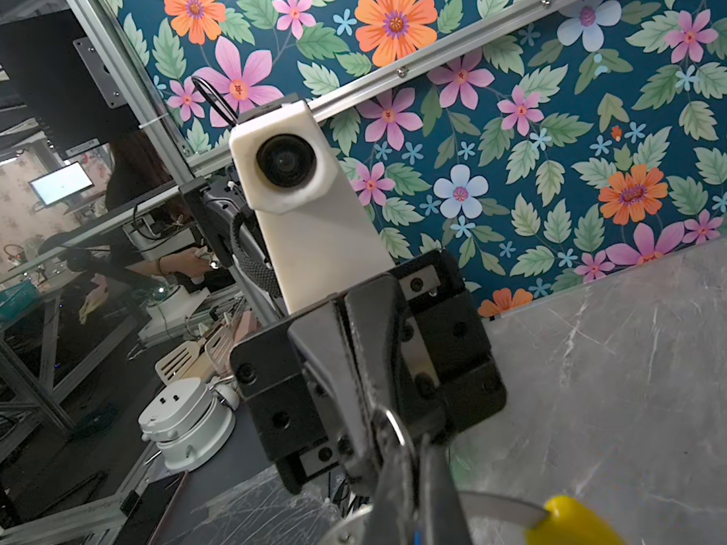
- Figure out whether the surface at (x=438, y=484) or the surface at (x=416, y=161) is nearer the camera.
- The surface at (x=438, y=484).
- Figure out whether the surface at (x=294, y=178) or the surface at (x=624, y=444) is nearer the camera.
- The surface at (x=294, y=178).
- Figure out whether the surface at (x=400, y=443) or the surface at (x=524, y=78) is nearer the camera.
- The surface at (x=400, y=443).
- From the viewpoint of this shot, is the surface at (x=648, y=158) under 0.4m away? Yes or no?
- No.
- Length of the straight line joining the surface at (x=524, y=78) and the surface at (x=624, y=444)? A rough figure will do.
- 0.46m.
